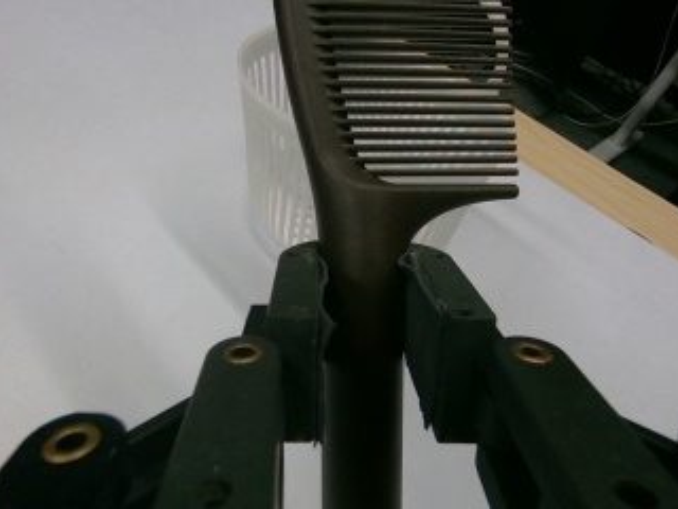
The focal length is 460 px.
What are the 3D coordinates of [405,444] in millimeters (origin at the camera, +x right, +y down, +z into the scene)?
(30, 87, 211)

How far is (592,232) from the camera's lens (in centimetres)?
31.5

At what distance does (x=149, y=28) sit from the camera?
0.407 metres

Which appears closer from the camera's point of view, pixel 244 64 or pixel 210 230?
pixel 244 64

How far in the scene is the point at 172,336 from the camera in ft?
0.745

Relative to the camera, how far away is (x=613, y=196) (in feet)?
1.246

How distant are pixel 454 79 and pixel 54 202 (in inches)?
10.58

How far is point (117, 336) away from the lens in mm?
223

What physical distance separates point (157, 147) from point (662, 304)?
1.109 ft

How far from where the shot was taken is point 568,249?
0.302m

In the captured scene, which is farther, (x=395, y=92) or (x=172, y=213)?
(x=172, y=213)

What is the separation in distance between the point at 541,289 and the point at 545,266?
0.066 ft

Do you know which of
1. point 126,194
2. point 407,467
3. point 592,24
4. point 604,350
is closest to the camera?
point 407,467

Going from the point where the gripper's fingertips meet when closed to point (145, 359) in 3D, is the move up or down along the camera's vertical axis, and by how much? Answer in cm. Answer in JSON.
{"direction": "down", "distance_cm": 4.4}

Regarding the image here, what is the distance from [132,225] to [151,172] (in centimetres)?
4.7

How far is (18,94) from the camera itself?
326 mm

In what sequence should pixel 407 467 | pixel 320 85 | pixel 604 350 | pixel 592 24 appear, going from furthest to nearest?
pixel 592 24
pixel 604 350
pixel 407 467
pixel 320 85

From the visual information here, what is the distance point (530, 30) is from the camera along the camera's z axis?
1.643m

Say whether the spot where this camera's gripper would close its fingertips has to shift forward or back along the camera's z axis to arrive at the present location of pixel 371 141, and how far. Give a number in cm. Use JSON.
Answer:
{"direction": "back", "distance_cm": 3.3}

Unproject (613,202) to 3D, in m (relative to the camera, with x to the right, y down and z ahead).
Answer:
(0.220, -0.042, 0.375)

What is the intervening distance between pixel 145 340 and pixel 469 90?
19.9cm

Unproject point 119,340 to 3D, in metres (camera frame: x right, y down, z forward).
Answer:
(-0.108, 0.042, 0.222)

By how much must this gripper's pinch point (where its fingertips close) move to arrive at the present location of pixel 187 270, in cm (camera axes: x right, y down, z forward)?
(-8.9, 0.2, 14.0)

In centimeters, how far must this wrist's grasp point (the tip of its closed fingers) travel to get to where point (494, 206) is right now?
23.4

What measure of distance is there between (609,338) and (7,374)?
1.016ft

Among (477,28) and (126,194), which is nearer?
(477,28)

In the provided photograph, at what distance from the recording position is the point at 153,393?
20.9 centimetres
